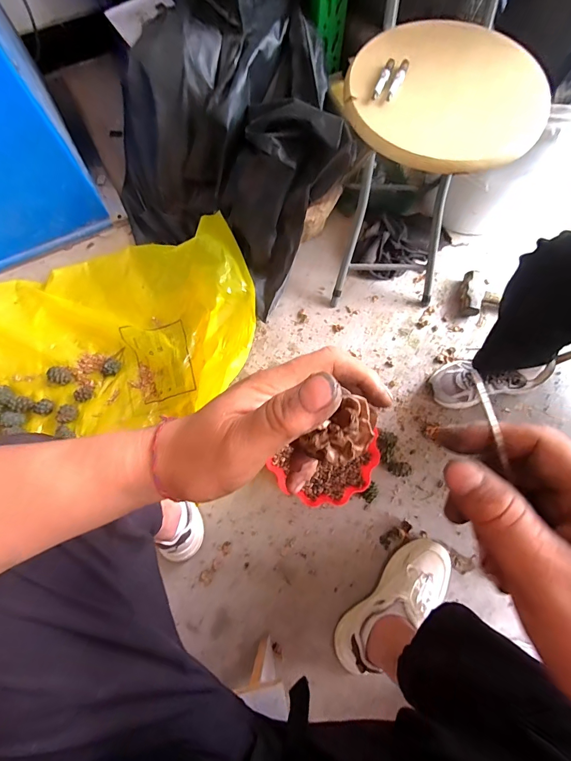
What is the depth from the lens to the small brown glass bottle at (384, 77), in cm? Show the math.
Edges: (392, 58), (374, 100)
Actual size across the view ≈ 6.6 cm
Size in the image = sqrt((392 - 374)^2 + (100 - 58)^2) = 46 px
Focal length ≈ 350 px
Depth = focal length * actual size / size in the image = 350 * 6.6 / 46 = 50.2 cm
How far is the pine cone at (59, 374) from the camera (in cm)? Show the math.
Edges: (46, 375), (74, 376)
Actual size across the view ≈ 6.6 cm
Size in the image = sqrt((74 - 46)^2 + (376 - 375)^2) = 28 px
Depth = focal length * actual size / size in the image = 350 * 6.6 / 28 = 82.5 cm
